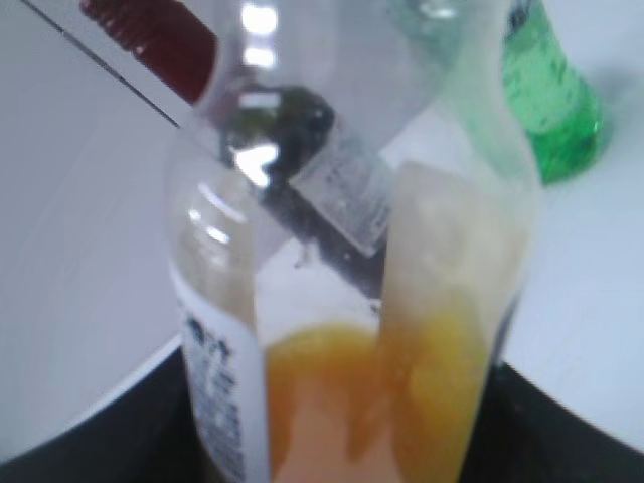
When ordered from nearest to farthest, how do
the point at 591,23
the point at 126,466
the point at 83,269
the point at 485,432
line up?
the point at 126,466 → the point at 485,432 → the point at 591,23 → the point at 83,269

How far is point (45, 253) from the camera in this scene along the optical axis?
0.418 meters

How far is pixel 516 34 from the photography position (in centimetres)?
22.9

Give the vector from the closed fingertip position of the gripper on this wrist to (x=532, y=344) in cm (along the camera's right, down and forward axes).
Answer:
(9.1, 2.0, 10.3)

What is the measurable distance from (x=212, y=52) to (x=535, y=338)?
0.184m

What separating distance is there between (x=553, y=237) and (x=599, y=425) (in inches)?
3.79

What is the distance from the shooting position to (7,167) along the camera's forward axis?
14.79 inches

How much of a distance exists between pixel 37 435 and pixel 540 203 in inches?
19.63

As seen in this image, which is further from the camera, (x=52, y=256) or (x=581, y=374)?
(x=52, y=256)

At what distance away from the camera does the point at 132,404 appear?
8.2cm

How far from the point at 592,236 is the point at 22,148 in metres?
0.382

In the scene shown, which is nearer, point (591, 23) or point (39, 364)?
point (591, 23)

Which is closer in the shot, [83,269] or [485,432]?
[485,432]

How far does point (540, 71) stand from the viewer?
9.51 inches

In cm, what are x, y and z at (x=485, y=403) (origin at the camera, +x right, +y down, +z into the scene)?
(2.8, 3.0, 8.6)

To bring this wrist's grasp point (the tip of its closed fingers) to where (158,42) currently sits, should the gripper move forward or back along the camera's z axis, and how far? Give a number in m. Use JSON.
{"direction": "forward", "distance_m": 0.061}

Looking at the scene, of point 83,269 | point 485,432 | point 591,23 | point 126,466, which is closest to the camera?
point 126,466

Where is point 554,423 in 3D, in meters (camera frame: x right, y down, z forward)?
(0.035, 0.030, 0.076)

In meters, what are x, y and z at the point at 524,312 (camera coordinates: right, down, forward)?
(0.095, 0.040, 0.236)

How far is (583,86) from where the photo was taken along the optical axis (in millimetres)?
262

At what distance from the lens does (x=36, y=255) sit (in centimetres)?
41.6

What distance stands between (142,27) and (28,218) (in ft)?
0.947

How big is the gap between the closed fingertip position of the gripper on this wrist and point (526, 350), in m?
0.137

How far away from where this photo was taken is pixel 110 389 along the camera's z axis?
494mm

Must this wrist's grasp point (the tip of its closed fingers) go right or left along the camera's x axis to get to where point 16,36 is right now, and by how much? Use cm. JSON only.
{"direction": "left", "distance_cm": 21.2}

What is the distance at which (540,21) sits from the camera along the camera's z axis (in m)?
0.231
